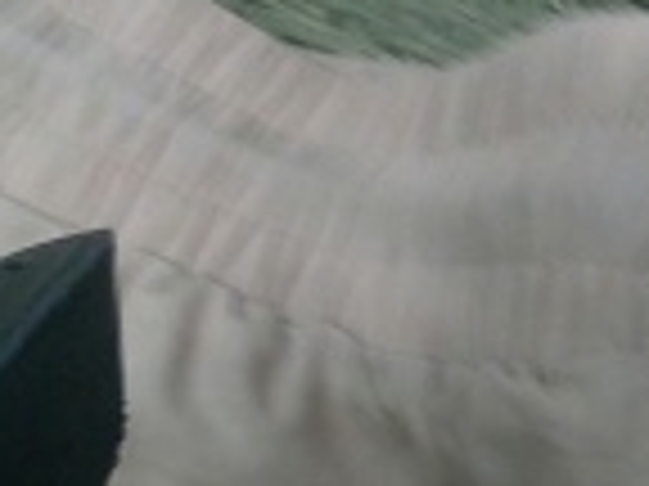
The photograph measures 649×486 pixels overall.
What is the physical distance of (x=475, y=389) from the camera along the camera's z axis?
0.127 m

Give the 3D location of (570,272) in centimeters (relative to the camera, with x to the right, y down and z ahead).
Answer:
(3.0, 0.4, 11.9)

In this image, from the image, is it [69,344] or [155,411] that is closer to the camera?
[69,344]

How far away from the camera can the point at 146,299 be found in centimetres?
15.3

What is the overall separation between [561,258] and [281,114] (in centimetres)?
6.5

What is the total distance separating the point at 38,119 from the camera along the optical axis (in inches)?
6.49

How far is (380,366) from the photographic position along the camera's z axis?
0.141 meters

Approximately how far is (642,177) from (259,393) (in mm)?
63

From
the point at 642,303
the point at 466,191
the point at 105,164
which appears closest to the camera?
the point at 642,303

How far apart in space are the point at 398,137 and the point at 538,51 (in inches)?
1.24

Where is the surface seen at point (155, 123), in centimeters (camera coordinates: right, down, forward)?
(-2.8, -2.0, 16.6)

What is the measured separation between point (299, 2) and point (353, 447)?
11.4 cm

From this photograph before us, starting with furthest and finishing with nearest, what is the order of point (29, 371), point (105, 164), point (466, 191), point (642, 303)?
point (105, 164) → point (466, 191) → point (642, 303) → point (29, 371)

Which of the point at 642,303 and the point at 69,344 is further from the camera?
the point at 642,303

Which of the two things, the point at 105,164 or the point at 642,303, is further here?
the point at 105,164

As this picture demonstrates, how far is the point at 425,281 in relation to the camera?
0.459 ft

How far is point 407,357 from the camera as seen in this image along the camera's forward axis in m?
0.138

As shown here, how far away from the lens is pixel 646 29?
123mm

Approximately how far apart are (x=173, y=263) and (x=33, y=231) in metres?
0.024

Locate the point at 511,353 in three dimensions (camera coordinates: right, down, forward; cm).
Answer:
(2.4, 1.4, 12.2)

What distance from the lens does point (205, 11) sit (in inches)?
6.83

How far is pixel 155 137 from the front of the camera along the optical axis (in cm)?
16.6

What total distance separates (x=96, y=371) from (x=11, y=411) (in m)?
0.018
